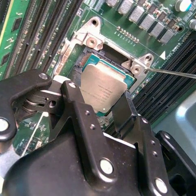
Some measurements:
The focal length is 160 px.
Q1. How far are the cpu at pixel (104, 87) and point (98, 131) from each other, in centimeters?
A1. The distance is about 7.5 cm.

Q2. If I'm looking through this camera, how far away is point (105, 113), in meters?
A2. It's 0.177 m away.

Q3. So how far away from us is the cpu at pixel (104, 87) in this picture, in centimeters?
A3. Its depth is about 14.6 cm.

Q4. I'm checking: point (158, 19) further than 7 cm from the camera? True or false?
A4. True

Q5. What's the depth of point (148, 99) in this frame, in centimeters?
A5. 16.7 cm, roughly.

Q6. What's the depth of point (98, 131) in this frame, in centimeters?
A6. 7.6 cm or so.

